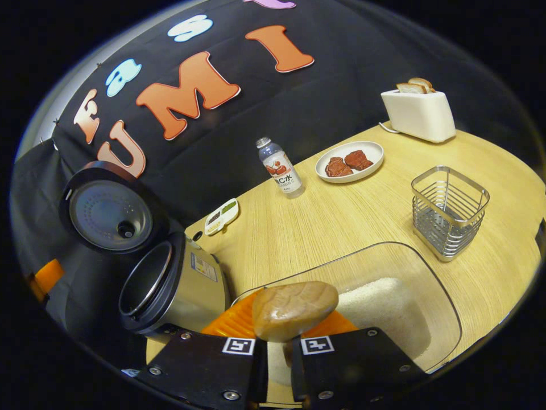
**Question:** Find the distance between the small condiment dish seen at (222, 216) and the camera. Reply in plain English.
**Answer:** In this image, the depth of the small condiment dish seen at (222, 216) is roughly 62.1 centimeters.

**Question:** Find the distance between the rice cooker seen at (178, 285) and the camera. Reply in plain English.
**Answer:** In this image, the depth of the rice cooker seen at (178, 285) is roughly 19.3 centimeters.

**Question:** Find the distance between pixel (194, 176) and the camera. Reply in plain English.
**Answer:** In this image, the depth of pixel (194, 176) is roughly 69.8 centimeters.

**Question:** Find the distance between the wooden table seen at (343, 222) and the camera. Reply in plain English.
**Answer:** In this image, the depth of the wooden table seen at (343, 222) is roughly 32.7 centimeters.

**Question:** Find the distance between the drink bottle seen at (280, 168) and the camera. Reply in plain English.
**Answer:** In this image, the depth of the drink bottle seen at (280, 168) is roughly 43.7 centimeters.

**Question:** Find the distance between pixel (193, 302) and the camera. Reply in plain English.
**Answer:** In this image, the depth of pixel (193, 302) is roughly 19.6 centimeters.

